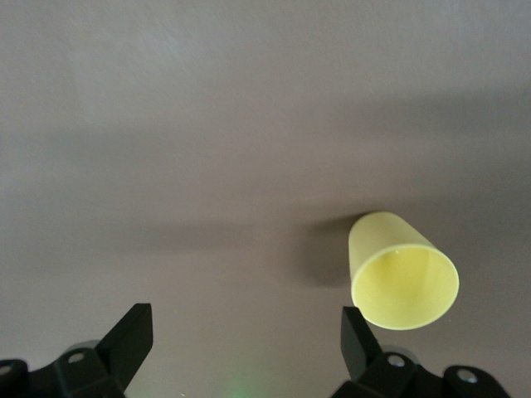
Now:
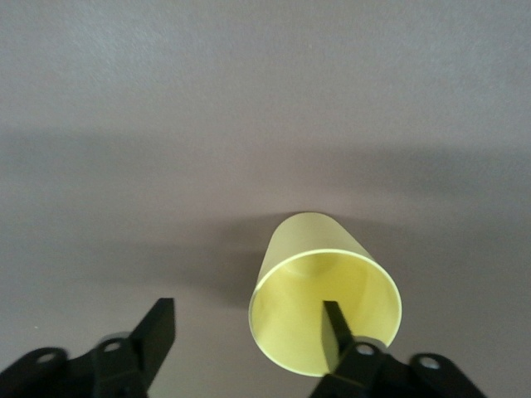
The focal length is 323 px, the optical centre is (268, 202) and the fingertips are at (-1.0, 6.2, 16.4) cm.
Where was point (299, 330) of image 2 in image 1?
[392, 309]
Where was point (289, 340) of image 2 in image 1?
[387, 316]
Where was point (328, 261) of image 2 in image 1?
[398, 255]
